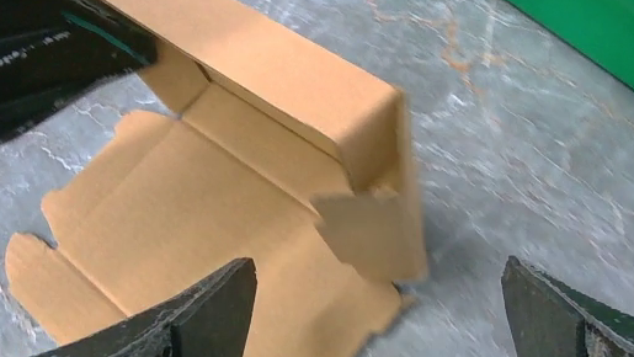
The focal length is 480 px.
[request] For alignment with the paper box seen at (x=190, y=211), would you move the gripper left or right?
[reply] That's left.
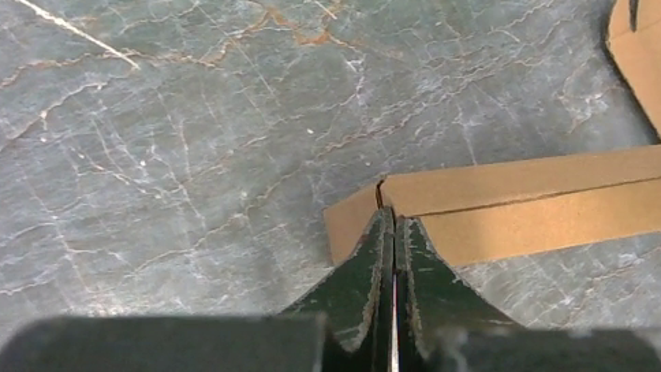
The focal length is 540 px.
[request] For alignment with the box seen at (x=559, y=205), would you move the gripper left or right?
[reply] That's right.
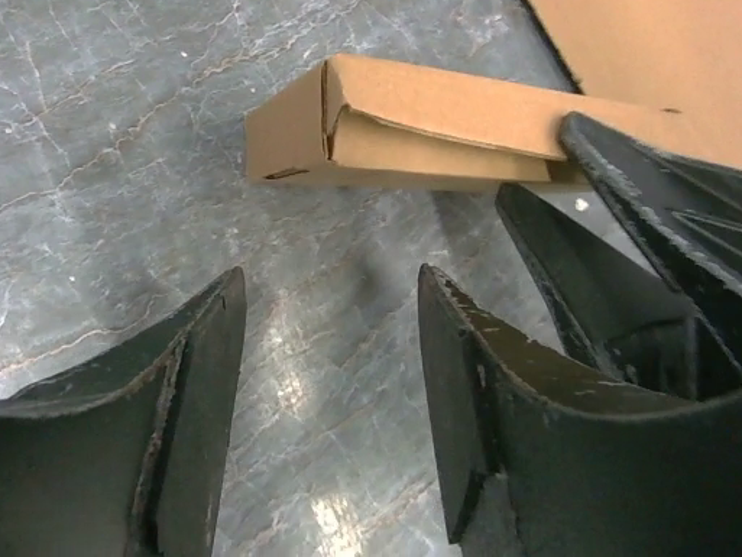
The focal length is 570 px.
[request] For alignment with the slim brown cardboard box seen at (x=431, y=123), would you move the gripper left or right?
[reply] That's right.
